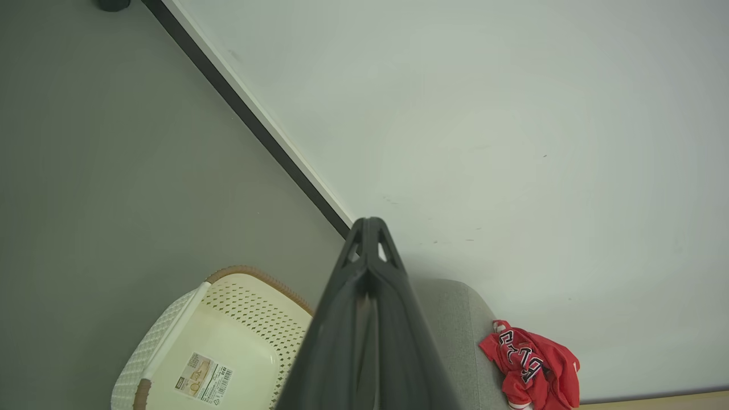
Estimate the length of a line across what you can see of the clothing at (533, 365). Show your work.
Actual size ≈ 17.7 cm
Endpoints: (496, 365), (579, 365)
Apparent size = 579 - 496 = 83 px
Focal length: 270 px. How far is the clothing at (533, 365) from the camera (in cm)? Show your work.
Depth = focal length * actual size / apparent size = 270 * 17.7 / 83 = 57.6 cm
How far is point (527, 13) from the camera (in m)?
0.461
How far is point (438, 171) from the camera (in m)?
0.669
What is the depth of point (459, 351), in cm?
59.1
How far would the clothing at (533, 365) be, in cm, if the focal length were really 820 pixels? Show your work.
Depth = focal length * actual size / apparent size = 820 * 17.7 / 83 = 174.9 cm
